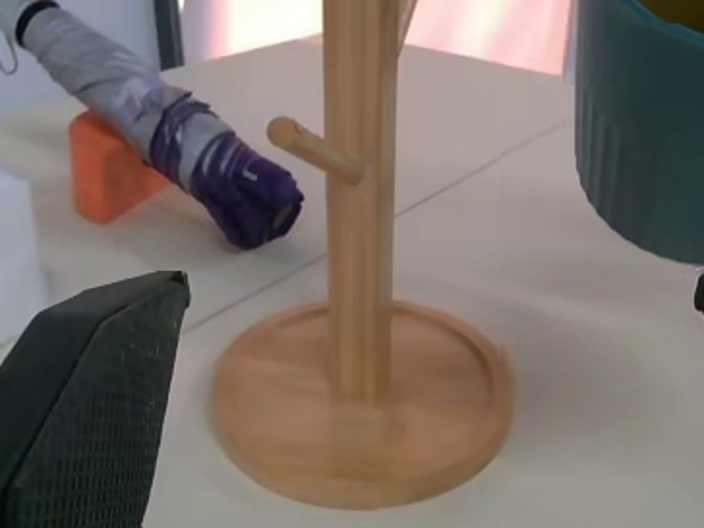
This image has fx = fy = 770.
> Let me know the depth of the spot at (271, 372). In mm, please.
328 millimetres
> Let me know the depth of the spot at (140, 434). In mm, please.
83 millimetres
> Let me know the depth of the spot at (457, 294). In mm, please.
398 millimetres
